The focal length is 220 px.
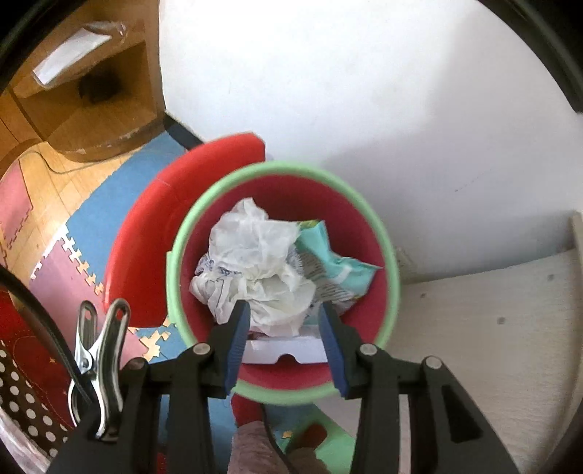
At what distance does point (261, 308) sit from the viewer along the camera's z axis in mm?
215

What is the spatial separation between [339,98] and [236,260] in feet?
0.916

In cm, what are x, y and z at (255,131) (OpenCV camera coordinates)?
(-5.8, -26.4, 44.9)

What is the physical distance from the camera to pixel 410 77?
0.181 m

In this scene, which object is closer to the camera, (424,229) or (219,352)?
(219,352)

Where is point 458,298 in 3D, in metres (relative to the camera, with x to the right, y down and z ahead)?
(0.313, 0.086, 0.299)

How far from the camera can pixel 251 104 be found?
0.388 metres

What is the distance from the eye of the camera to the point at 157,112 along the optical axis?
57.2cm

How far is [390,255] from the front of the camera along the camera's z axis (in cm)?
24.2

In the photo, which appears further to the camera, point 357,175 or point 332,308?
point 357,175

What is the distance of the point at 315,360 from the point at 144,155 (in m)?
0.844

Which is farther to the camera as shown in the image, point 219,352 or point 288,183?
point 288,183

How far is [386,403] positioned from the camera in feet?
0.162

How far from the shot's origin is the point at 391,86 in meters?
0.209

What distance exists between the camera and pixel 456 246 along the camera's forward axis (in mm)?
330

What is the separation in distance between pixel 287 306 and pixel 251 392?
9.2 centimetres

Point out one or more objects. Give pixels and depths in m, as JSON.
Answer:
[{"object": "red trash bin", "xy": [379, 292], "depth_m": 0.242}, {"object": "crumpled white plastic bag", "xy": [262, 255], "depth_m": 0.219}, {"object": "flat white carton", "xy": [284, 352], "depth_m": 0.231}, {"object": "foam floor mat", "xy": [109, 197], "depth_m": 0.601}, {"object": "teal snack wrapper", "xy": [339, 266], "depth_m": 0.236}, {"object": "white wall", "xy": [364, 91], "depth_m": 0.240}]

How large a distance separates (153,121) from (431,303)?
3.138ft
